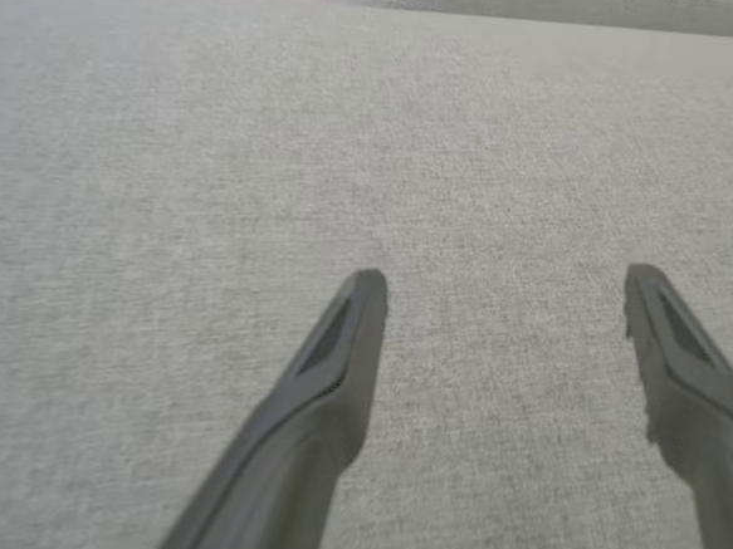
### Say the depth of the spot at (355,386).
Depth: 8.8 cm.

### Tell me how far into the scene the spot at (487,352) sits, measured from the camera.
About 16.5 cm.

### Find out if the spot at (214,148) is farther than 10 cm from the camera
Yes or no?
Yes.

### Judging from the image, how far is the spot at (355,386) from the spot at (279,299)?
Straight line: 9.3 cm.

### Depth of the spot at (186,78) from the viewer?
About 26.2 cm.

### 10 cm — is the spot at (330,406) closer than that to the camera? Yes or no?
Yes.

